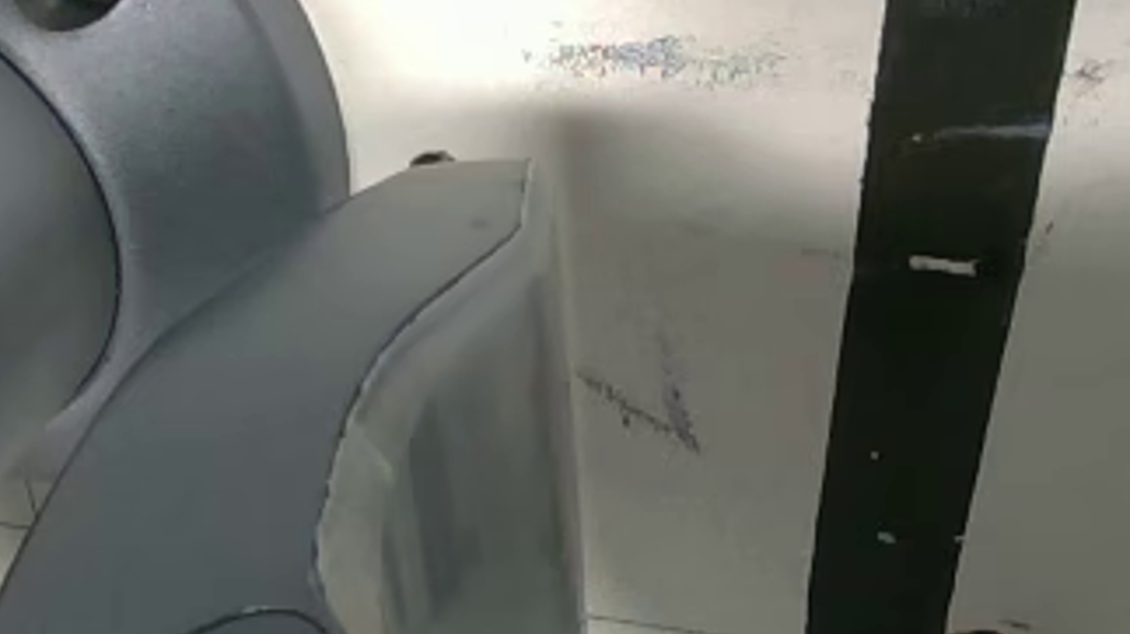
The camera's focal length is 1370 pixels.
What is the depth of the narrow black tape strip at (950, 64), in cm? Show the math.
True size ≈ 2.0 cm
Edge pixels: (881, 50), (1059, 86)
Apparent size = √((1059 − 881)² + (86 − 50)²) = 182 px
Distance = focal length × true size ÷ apparent size = 1370 × 2.0 ÷ 182 = 15.1 cm
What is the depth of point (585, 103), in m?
0.16
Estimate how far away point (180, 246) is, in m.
0.16
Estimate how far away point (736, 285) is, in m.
0.17
